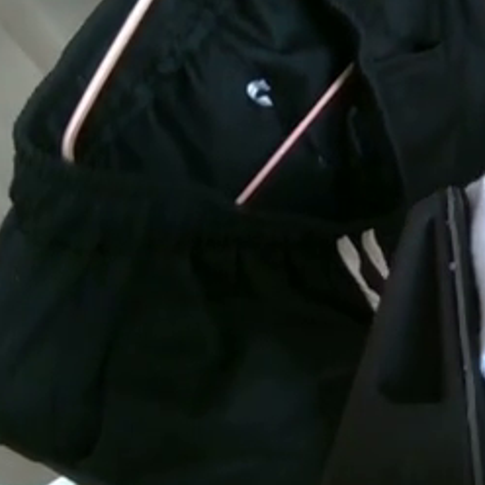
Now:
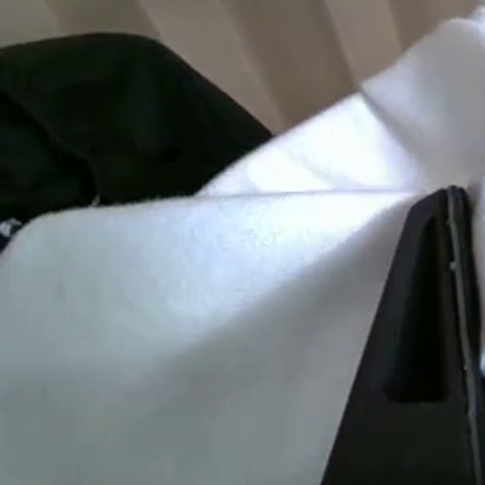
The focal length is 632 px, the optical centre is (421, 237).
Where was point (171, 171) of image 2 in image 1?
[418, 62]
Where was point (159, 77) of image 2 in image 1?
out of view
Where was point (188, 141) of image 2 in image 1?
[442, 32]
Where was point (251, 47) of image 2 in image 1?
out of view
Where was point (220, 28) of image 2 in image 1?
out of view
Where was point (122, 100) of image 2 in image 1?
out of view
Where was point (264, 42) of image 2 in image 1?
out of view
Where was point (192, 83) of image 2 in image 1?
out of view
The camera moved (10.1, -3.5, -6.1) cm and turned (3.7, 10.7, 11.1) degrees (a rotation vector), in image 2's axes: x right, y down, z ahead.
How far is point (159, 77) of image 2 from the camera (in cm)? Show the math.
In image 1: out of view, so can't triangulate
Depth by eye ≈ 54.0 cm
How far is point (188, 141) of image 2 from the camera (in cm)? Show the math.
In image 1: (442, 32)
Lens distortion: small
Without the rotation = (442, 32) rotated by (-3.7, -10.7, -11.1) degrees = (288, 84)
Disparity in x = 288 − 188 = 100 px
Pixels from centre = 288 − 421 = -133 px
Depth = (focal length × move right − pixels from centre × move ahead) / disparity = (632 × 10.1 − (-133) × (-6.1)) / 100 = (6383.2 − 811.3) / 100 = 5571.9 / 100 = 55.7 cm
